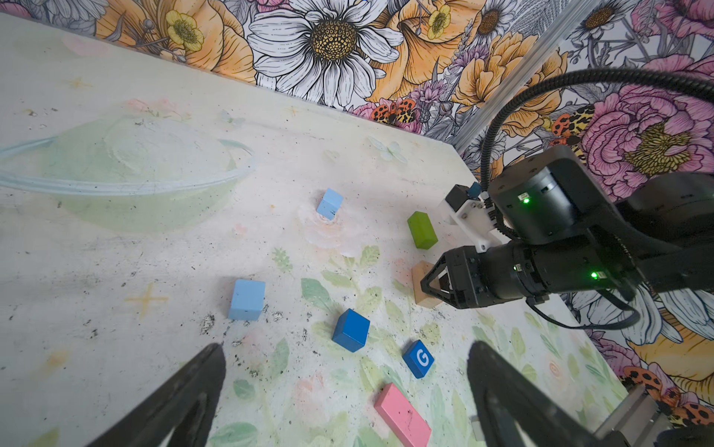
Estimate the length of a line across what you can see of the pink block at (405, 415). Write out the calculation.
True size ≈ 3.3 cm
Opposite edges: (391, 428), (414, 408)
Size in pixels = √((414 - 391)² + (428 - 408)²) = 30 px
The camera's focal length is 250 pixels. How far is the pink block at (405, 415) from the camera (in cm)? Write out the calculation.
Depth = focal length · true size / size in pixels = 250 · 3.3 / 30 = 27.5 cm
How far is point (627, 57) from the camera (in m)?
0.570
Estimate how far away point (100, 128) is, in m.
0.325
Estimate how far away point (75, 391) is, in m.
0.190
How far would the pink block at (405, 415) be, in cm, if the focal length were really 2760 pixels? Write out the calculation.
Depth = focal length · true size / size in pixels = 2760 · 3.3 / 30 = 303.6 cm
